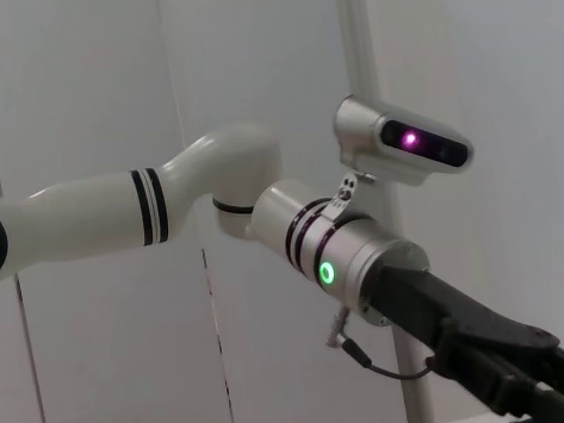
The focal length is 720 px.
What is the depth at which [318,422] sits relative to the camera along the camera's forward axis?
1.362 metres

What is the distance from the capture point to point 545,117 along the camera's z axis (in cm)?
78.4

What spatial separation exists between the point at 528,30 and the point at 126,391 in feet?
3.154

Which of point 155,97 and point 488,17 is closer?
point 488,17

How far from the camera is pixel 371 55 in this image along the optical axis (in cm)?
128.1

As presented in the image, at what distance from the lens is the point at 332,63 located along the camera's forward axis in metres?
1.309

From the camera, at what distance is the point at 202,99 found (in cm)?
132.0

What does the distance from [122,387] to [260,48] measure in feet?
2.202

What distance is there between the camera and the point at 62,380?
1.349m

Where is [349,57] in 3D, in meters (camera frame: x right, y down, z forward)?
(0.125, -0.283, 1.315)

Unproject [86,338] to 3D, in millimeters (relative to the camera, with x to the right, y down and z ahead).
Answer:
(-352, 230, 1346)

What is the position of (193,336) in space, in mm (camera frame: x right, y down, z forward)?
(-162, 231, 1354)

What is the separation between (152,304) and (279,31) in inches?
21.66

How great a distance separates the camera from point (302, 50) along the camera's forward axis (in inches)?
51.49

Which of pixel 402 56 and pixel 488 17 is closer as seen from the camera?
pixel 488 17

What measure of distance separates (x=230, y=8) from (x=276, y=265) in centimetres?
47.4

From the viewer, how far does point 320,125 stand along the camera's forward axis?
131.9 cm

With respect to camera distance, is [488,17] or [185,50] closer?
[488,17]

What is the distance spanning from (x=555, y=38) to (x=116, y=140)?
826mm

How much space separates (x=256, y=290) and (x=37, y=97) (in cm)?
52.0

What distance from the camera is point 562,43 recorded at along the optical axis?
0.730 metres
